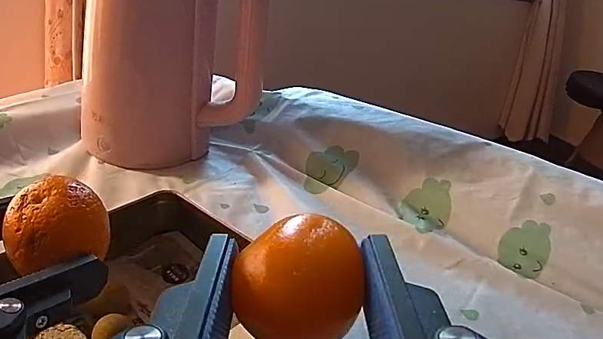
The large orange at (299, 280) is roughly 34 millimetres across.
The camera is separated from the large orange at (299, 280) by 102 millimetres.
